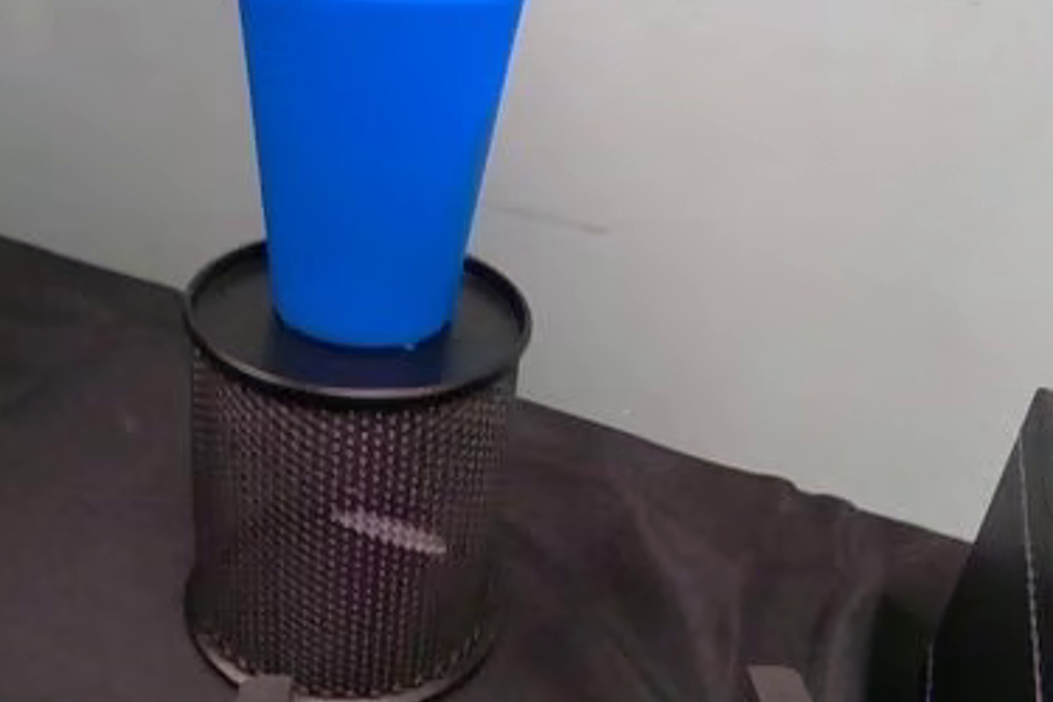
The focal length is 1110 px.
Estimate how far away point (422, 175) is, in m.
0.230
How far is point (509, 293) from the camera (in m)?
0.280
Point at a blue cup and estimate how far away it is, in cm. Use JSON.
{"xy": [374, 46], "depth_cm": 21.1}
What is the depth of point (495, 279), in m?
0.285
